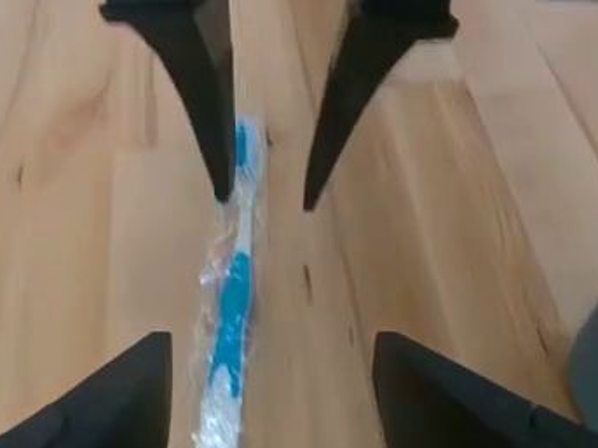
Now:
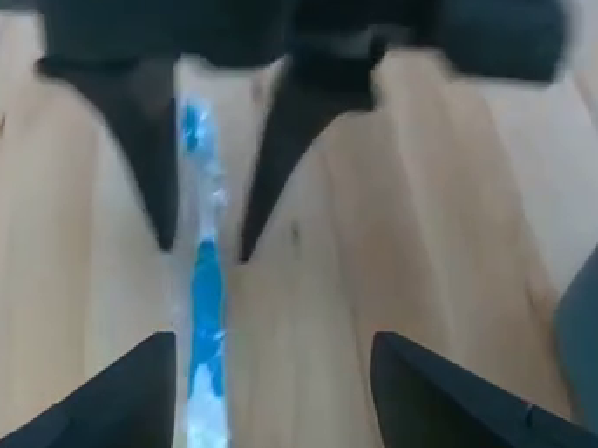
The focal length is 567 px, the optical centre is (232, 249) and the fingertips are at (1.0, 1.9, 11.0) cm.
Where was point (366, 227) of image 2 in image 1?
[376, 265]
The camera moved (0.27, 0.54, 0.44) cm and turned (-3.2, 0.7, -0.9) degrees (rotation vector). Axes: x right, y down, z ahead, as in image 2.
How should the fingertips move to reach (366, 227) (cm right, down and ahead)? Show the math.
In image 1: (376, 265)
Lens distortion: small
Without the rotation = (376, 265) rotated by (3.2, -0.7, 0.9) degrees = (369, 236)
Parallax in y = 236 − 227 = 9 px, too small to triangulate
Depth ≈ 22.7 cm
Right of the camera = (x − centre x) × depth ÷ focal length = (366 − 232) × 22.7 ÷ 567 = 5.4 cm
Down from the camera = (y − centre y) × depth ÷ focal length = (227 − 249) × 22.7 ÷ 567 = -0.9 cm
Offset = (right, down, depth) − fingertips = (5.4, -0.9, 22.7) − (1.0, 1.9, 11.0) = (4.4, -2.8, 11.7) cm
Is that point where the fingertips would close? no
